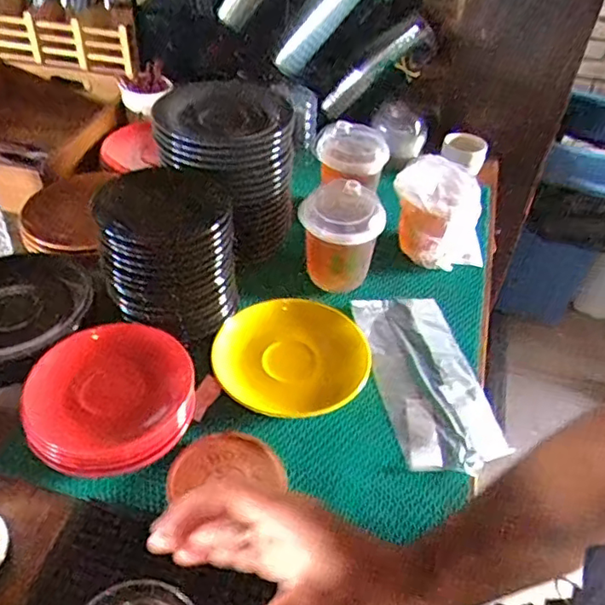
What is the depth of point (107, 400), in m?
0.481
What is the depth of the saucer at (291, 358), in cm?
57.1
